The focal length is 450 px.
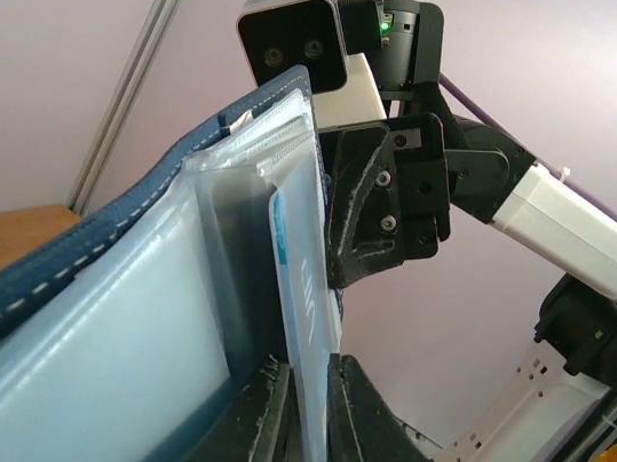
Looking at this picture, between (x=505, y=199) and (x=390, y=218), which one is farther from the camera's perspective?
(x=505, y=199)

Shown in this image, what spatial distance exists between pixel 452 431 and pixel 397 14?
77.8 cm

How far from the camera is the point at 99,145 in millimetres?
853

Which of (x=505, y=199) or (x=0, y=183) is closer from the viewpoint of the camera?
(x=505, y=199)

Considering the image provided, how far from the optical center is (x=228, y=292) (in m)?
0.091

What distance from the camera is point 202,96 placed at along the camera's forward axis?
806mm

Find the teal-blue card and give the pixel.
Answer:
[307, 327]

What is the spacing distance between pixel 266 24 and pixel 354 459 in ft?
0.565

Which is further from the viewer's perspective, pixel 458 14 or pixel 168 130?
pixel 168 130

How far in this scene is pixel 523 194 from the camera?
31.3 centimetres

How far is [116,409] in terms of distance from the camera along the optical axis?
0.211ft

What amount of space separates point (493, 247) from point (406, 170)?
58.1cm

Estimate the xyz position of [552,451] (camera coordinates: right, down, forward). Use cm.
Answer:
(41.2, 37.2, 76.1)

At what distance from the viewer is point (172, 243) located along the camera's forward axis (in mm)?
74

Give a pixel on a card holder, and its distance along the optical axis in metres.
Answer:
[80, 327], 0.057 metres

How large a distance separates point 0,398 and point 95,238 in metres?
0.022

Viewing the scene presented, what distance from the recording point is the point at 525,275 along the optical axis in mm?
734

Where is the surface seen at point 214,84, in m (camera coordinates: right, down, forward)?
(-0.169, -0.265, 0.797)

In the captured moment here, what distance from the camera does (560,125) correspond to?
682mm
